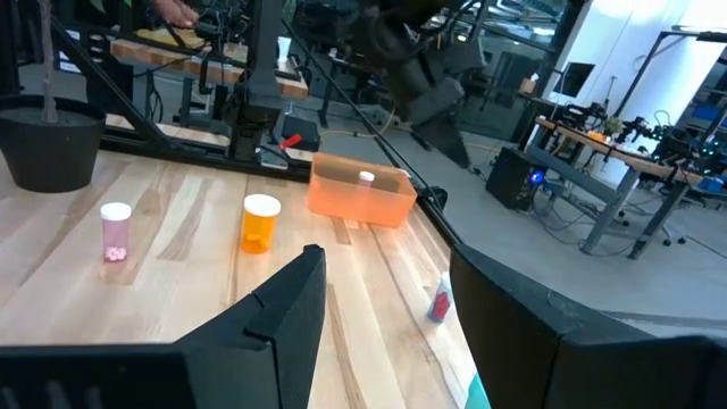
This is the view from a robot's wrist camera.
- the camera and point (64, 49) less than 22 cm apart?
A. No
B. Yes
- A.
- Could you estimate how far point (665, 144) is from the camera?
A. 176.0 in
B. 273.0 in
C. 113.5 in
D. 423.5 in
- C.
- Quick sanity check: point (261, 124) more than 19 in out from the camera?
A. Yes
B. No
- A.
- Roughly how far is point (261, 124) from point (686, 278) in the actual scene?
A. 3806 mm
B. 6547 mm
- A.
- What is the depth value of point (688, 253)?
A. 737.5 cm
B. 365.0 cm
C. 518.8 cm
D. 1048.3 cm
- B.
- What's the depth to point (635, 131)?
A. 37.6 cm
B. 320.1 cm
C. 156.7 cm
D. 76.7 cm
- B.
